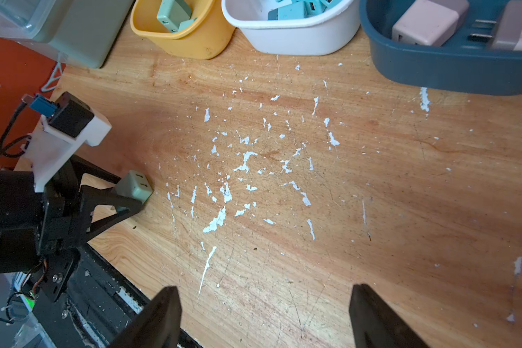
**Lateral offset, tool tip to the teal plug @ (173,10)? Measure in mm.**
147 millimetres to the left, approximately.

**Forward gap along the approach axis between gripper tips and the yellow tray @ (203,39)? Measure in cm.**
About 28.4 centimetres, forward only.

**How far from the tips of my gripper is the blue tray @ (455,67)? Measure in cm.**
Close to 19.7 centimetres.

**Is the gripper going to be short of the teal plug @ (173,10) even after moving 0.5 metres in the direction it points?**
No.

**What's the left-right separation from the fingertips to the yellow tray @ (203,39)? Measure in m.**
My estimate is 0.084 metres to the left.

